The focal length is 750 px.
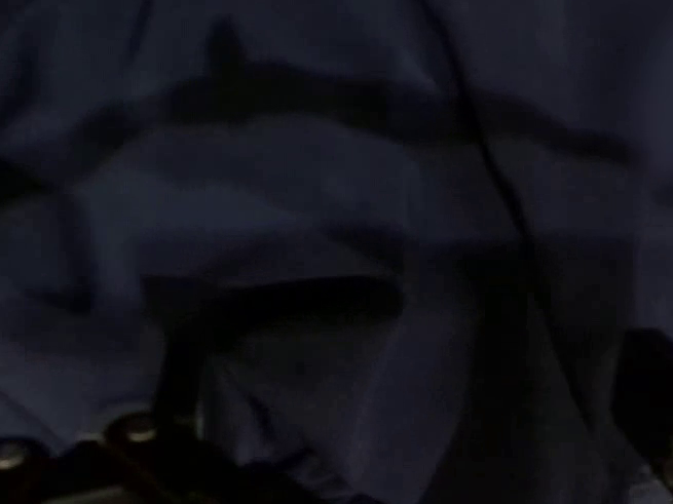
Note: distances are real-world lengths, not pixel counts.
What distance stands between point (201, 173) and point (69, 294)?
42 mm

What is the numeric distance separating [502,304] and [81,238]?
0.104m

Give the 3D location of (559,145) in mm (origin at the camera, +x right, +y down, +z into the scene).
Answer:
(54, -26, 189)

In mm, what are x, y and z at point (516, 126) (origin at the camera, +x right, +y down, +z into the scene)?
(43, -30, 188)

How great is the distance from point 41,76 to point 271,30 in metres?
0.056

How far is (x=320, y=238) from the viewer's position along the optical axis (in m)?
0.180

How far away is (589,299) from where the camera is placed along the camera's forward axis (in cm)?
18.7

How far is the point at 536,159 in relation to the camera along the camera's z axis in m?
0.188

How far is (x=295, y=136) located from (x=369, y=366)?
5.7 cm

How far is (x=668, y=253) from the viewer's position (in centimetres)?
19.1

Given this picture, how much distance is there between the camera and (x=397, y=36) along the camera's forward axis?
0.187m

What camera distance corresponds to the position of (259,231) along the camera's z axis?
0.178 m

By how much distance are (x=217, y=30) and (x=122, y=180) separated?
4.3 centimetres

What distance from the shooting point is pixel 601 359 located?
0.612 ft

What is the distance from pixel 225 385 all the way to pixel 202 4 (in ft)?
0.297

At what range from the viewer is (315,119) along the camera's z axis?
0.598 ft

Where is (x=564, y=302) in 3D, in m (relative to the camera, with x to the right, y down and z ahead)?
(0.055, 0.012, 0.187)

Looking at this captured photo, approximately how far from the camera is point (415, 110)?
0.189m
